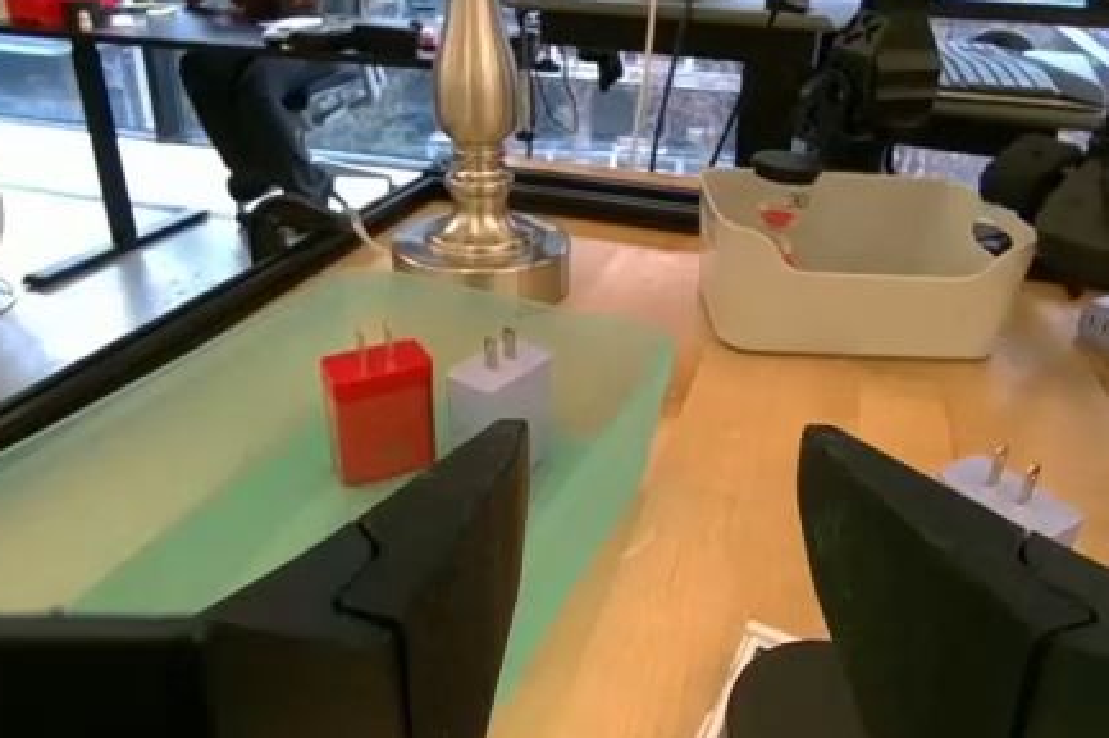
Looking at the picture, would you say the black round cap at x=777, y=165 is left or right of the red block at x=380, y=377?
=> Right
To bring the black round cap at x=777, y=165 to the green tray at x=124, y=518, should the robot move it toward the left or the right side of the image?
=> Left
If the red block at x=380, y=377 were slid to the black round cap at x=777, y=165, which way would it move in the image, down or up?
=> Up
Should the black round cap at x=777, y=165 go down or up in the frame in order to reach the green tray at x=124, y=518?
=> Down
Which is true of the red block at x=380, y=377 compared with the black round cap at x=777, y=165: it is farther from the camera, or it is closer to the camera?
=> Closer
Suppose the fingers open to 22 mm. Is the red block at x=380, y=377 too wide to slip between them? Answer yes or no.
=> Yes
